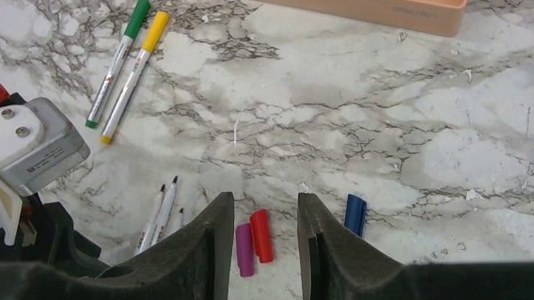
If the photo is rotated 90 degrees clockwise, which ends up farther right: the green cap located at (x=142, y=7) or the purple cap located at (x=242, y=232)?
The green cap
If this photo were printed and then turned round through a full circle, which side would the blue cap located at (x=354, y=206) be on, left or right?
Right
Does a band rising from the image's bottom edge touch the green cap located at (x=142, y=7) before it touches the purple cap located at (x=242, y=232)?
No
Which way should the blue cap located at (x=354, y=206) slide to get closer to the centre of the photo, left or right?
Left
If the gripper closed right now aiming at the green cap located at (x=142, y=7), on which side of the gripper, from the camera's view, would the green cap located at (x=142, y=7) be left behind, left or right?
Left
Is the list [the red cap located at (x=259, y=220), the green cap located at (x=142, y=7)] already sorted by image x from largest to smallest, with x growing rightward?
Yes
